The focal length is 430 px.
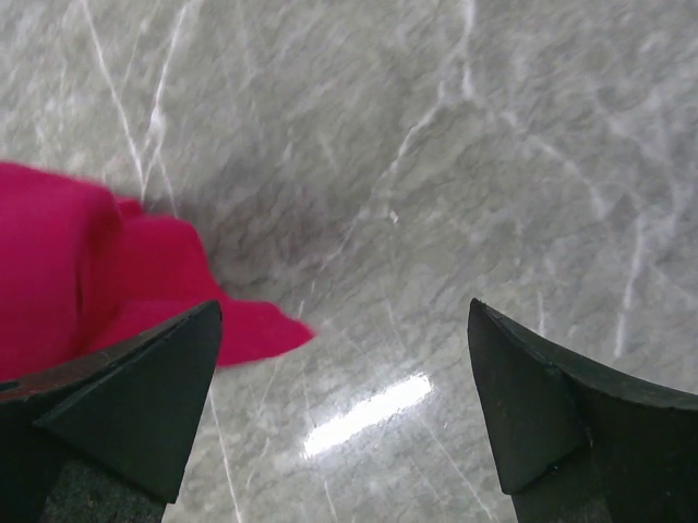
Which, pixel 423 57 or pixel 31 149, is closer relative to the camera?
pixel 423 57

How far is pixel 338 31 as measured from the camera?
27.2cm

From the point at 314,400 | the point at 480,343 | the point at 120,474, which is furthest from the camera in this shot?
the point at 314,400

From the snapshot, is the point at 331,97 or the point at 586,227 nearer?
the point at 586,227

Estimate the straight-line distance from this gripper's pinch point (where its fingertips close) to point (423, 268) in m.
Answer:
0.132

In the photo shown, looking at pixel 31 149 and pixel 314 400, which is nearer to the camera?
pixel 314 400

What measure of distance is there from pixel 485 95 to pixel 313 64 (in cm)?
11.2

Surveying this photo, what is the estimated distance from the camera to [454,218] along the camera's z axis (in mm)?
265

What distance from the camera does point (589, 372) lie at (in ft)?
0.281

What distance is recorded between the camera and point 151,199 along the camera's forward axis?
31.4 centimetres

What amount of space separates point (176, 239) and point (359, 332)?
142 millimetres

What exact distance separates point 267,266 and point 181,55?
161 millimetres

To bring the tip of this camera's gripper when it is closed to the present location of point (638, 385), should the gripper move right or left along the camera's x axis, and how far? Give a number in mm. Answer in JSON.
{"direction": "right", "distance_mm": 57}

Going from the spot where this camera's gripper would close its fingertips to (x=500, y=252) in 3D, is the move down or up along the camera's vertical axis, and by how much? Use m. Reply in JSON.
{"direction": "up", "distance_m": 0.023}

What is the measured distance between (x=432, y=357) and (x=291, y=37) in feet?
0.749

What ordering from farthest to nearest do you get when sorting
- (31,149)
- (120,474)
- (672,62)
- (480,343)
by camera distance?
(31,149) > (672,62) > (480,343) > (120,474)

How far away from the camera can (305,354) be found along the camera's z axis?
296 mm

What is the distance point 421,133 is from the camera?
26.5 centimetres

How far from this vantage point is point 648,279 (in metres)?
0.243

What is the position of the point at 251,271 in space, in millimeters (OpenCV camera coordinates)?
(-74, 9, 300)

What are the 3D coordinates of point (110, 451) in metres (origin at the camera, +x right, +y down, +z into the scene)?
(-0.049, 0.038, 0.084)

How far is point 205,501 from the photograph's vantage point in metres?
0.325

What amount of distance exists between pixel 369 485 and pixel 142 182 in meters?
0.271

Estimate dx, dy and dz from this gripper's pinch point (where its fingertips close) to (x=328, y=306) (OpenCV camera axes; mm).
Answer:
(-14, 13, 140)

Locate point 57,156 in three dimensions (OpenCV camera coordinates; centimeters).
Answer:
(-23.4, -8.1, 33.0)

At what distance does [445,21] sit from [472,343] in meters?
0.208

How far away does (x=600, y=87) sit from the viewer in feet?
0.790
